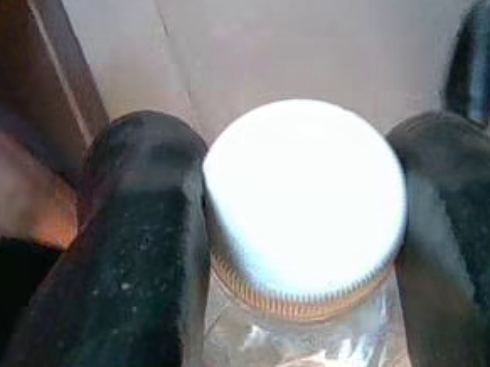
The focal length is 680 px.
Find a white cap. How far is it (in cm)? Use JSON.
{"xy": [305, 184], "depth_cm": 8.5}
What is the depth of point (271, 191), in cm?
8.5
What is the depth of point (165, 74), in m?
0.658
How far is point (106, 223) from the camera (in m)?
0.068
